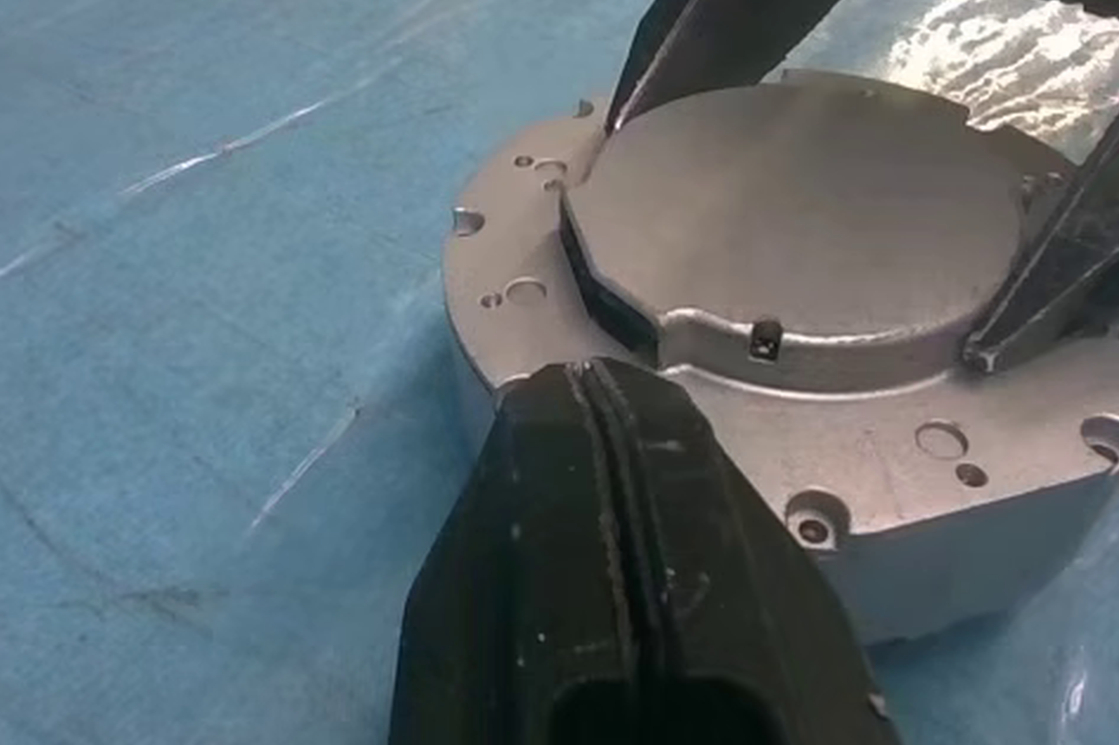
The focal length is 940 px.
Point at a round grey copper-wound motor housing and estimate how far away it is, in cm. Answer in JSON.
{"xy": [796, 244], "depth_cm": 11.6}
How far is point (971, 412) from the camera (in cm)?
10.1
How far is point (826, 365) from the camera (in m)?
0.104
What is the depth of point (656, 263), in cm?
11.6
